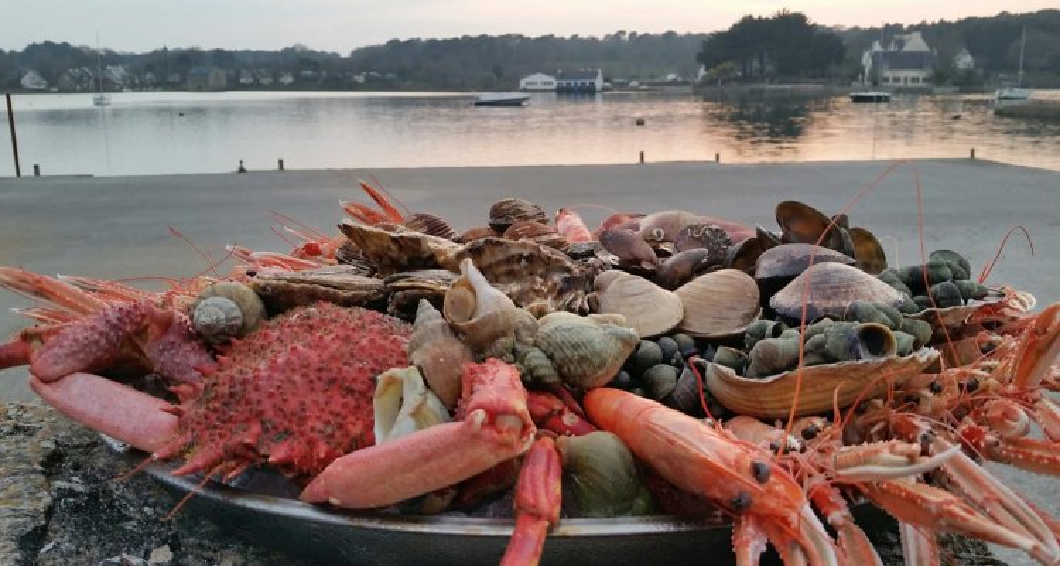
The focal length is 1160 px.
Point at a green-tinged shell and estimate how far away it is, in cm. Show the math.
Location: (438, 353)
Endpoints: (421, 299), (454, 406)
Size in pixels = √((454 - 421)² + (406 - 299)²) = 112 px
Physical size ≈ 6.4 cm
Depth = focal length · physical size / size in pixels = 1160 · 6.4 / 112 = 66.3 cm
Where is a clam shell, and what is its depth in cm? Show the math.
Location: (814, 385)
Endpoints: (715, 396), (936, 360)
Size in pixels = √((936 - 715)² + (396 - 360)²) = 224 px
Physical size ≈ 12.4 cm
Depth = focal length · physical size / size in pixels = 1160 · 12.4 / 224 = 64.2 cm
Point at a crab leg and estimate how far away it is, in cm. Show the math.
Location: (434, 447)
Endpoints: (310, 501), (525, 402)
Size in pixels = √((525 - 310)² + (501 - 402)²) = 237 px
Physical size ≈ 12.0 cm
Depth = focal length · physical size / size in pixels = 1160 · 12.0 / 237 = 58.7 cm
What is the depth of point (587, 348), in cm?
66.6
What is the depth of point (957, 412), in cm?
66.3
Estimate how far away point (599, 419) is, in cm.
66.5
